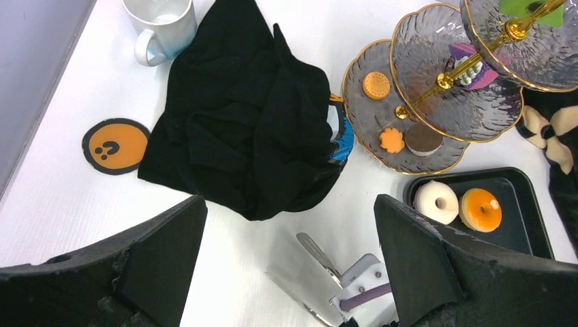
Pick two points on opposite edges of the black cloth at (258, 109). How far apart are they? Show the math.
Actual span ≈ 25.7 cm
Edge pixels: (223, 204), (285, 42)
Span in the image = √((285 − 223)² + (204 − 42)²) = 173 px
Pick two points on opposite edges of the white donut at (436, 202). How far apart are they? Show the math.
Actual span ≈ 7.1 cm
Edge pixels: (417, 191), (458, 211)
Span in the image = √((458 − 417)² + (211 − 191)²) = 46 px
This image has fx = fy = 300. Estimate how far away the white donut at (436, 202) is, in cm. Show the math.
Distance = focal length × actual span / span in the image = 300 × 7.1 / 46 = 46.3 cm
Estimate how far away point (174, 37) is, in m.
0.403
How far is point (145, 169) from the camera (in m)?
0.403
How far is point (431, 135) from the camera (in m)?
0.462
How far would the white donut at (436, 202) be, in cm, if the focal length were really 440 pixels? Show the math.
Distance = focal length × actual span / span in the image = 440 × 7.1 / 46 = 67.9 cm
